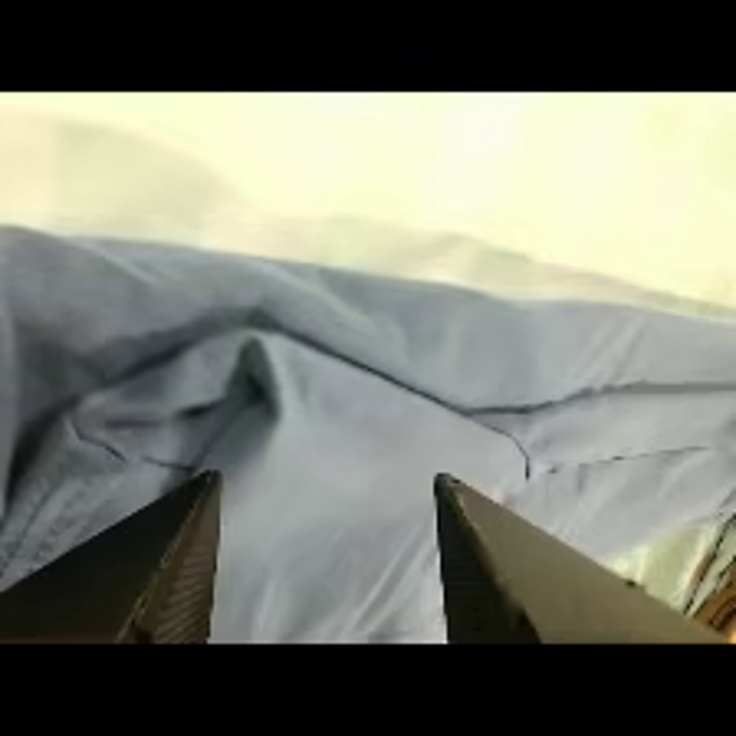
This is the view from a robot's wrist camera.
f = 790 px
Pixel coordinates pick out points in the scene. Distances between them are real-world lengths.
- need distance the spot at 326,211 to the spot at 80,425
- about 0.092m
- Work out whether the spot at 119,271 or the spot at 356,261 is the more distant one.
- the spot at 356,261
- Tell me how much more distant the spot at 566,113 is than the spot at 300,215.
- about 0.064m
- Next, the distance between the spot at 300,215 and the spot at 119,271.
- about 0.058m
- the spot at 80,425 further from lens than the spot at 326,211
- no
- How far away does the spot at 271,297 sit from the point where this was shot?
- about 0.225m
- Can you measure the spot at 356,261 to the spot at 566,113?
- about 0.106m
